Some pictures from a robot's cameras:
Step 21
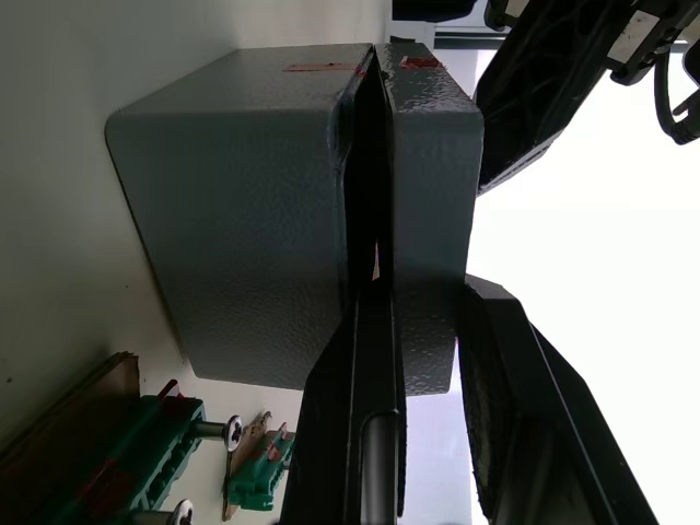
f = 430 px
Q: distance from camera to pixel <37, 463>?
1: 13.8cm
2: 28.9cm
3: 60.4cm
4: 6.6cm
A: 4
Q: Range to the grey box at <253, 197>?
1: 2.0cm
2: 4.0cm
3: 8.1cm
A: 3
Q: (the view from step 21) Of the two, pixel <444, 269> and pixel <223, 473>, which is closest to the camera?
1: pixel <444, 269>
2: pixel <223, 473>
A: 1
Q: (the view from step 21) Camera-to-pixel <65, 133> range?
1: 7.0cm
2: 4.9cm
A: 1
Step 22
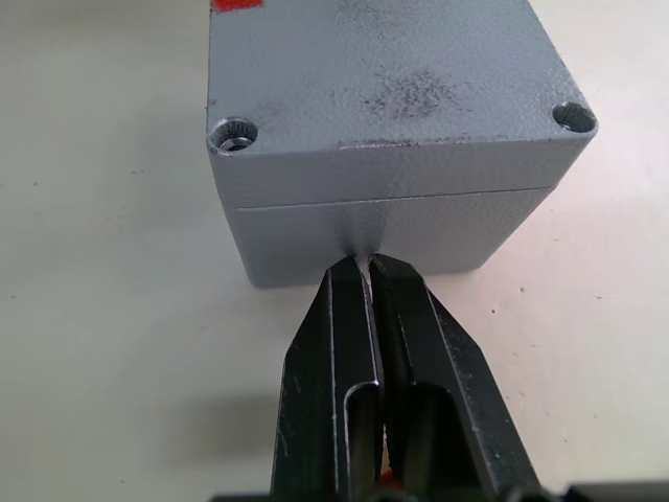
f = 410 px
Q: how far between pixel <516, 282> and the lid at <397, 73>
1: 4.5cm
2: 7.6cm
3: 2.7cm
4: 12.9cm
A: 2
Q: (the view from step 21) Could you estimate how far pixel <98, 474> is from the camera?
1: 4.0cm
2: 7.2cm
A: 2
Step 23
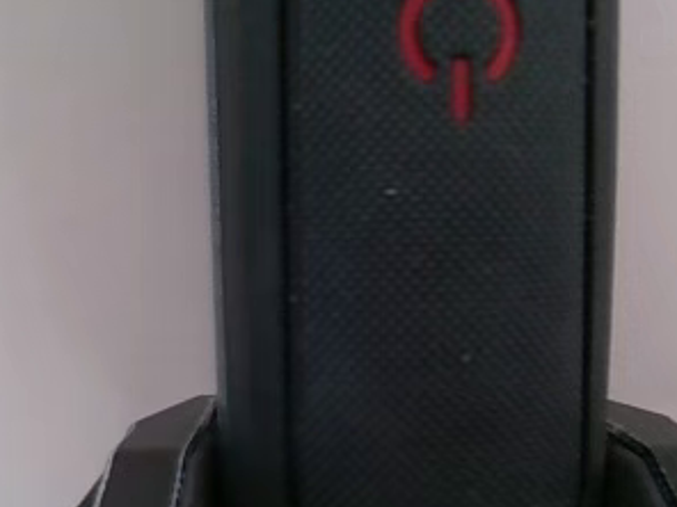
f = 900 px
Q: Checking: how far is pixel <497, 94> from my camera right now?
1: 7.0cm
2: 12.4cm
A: 1
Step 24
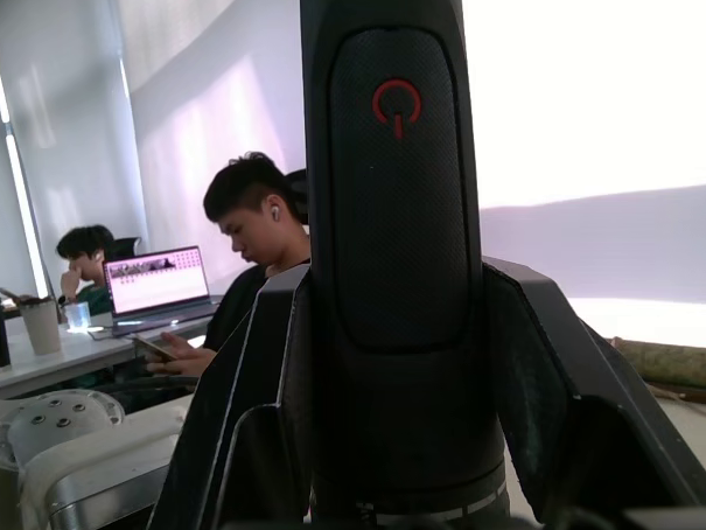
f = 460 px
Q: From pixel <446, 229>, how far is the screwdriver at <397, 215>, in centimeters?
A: 0.9cm
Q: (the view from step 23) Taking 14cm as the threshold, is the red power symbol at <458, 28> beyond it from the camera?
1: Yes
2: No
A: 2
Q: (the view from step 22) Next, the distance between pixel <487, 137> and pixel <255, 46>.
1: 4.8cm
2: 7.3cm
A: 1
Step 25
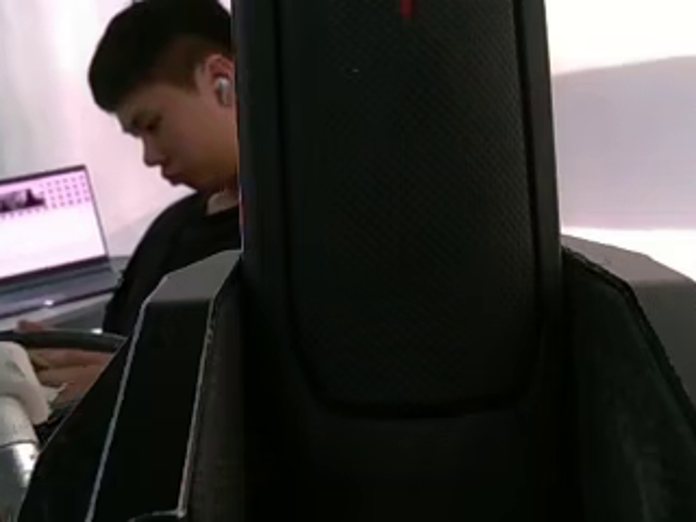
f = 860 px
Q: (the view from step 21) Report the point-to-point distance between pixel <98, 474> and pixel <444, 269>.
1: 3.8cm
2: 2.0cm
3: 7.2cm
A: 3
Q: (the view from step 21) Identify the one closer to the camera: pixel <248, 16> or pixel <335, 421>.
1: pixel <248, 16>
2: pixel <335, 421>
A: 2
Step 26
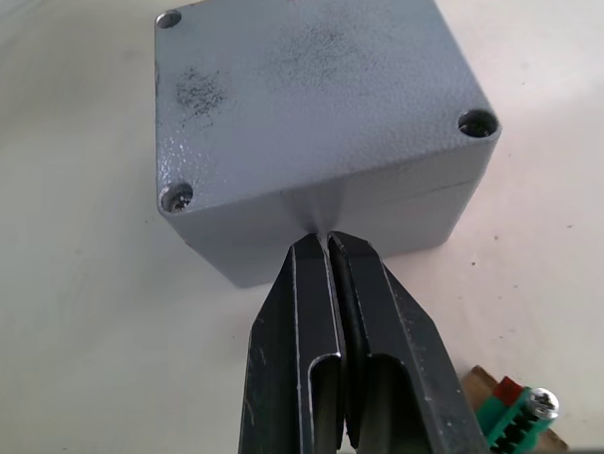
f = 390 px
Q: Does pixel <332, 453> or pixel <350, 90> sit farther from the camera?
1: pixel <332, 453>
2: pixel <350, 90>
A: 2
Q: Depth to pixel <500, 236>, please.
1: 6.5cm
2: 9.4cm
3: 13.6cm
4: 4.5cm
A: 3
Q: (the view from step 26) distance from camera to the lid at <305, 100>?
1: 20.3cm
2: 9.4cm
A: 2
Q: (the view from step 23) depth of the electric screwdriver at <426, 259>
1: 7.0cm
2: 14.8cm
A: 1
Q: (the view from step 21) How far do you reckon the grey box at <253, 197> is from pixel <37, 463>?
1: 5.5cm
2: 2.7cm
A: 1
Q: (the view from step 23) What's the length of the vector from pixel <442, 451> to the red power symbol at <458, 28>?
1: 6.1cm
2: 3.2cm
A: 2
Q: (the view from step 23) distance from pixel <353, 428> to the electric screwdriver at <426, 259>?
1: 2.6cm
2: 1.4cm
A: 2
